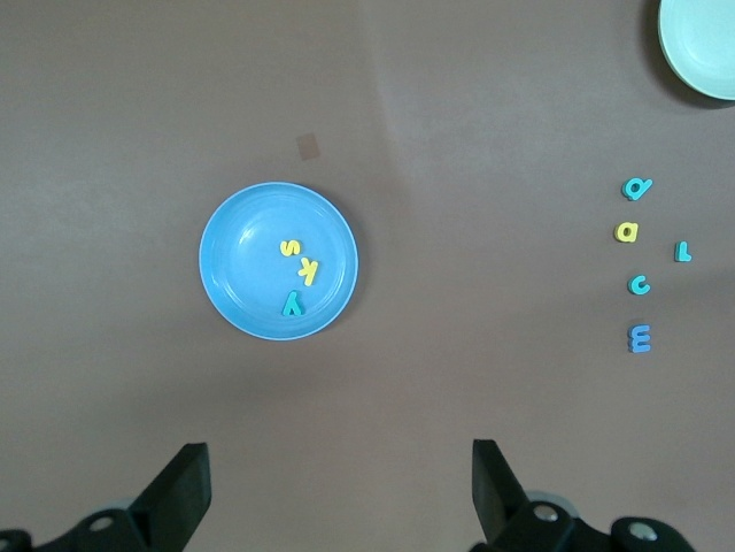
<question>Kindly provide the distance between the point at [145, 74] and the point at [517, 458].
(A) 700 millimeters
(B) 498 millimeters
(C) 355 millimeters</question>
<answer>(A)</answer>
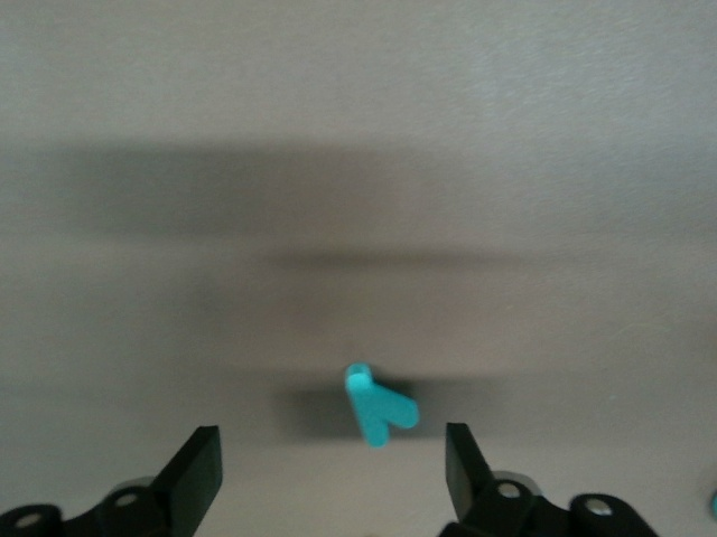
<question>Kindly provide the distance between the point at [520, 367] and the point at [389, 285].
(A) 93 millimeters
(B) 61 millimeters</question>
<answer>(B)</answer>
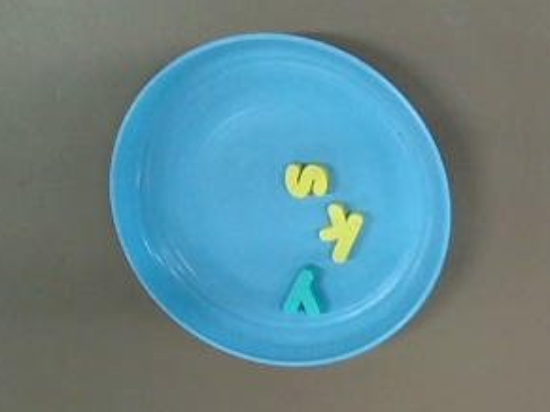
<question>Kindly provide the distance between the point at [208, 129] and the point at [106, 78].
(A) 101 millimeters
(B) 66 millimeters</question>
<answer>(B)</answer>
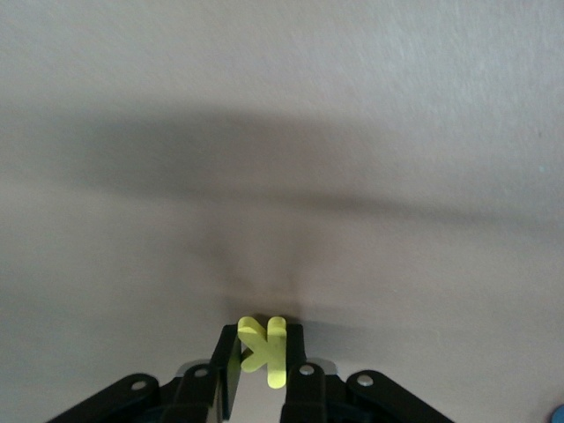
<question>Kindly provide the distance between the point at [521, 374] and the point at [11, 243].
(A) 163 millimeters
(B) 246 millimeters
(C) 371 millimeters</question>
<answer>(B)</answer>
